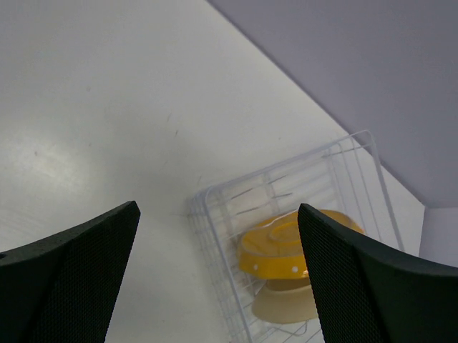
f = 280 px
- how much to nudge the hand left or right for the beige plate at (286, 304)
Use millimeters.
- right by 78 mm
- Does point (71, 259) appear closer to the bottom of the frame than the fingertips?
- yes
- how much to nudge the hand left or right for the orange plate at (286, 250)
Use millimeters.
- right by 85 mm
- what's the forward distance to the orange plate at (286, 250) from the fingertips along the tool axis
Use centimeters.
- 8.1 cm
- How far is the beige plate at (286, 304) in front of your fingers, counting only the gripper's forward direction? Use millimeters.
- 14 mm
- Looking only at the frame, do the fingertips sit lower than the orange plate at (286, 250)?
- no
